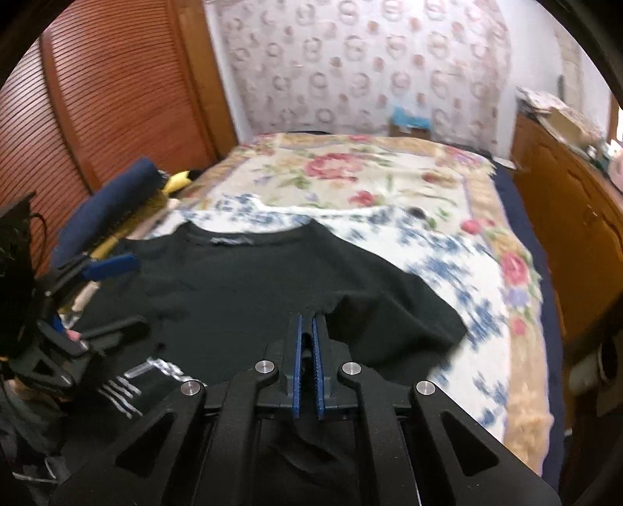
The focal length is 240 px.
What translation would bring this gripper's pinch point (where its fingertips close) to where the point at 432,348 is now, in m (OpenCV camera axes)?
(0.096, 0.033, 0.027)

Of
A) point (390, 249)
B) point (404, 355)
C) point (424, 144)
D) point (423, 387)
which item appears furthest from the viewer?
point (424, 144)

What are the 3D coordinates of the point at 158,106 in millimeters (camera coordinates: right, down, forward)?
(-686, -709, 802)

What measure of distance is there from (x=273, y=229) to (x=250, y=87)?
207.9cm

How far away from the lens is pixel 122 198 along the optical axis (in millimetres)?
297

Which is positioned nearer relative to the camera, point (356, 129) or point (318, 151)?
point (318, 151)

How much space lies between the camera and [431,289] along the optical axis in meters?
0.19

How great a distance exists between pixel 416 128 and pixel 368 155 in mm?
758

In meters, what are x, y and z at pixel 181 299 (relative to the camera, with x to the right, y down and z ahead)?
(-0.138, 0.047, 0.242)

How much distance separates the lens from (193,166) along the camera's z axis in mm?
1125

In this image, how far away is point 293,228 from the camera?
0.988 feet

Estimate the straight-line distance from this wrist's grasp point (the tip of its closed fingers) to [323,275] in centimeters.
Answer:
11.2

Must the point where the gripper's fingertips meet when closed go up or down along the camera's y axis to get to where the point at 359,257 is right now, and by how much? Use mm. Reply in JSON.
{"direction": "up", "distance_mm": 37}

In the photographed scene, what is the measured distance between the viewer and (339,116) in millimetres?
1700

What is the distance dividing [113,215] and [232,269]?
0.809 ft

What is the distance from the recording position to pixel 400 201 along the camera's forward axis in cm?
75.6

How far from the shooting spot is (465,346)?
16.8cm

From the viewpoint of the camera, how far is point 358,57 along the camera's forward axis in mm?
1282

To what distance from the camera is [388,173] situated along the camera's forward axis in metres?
0.89

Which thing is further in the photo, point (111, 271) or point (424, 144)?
point (424, 144)

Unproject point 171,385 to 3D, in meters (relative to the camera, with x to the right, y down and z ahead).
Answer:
(-0.122, 0.117, 0.173)

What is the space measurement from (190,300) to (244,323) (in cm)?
7.6

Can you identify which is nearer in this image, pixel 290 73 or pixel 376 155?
pixel 376 155

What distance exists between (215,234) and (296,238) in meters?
0.12

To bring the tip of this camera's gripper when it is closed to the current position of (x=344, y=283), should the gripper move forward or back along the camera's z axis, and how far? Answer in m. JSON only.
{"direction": "forward", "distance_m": 0.098}

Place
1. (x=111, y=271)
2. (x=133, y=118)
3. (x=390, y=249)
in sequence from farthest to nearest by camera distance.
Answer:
(x=133, y=118) → (x=390, y=249) → (x=111, y=271)

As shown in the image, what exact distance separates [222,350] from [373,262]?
6.48 inches
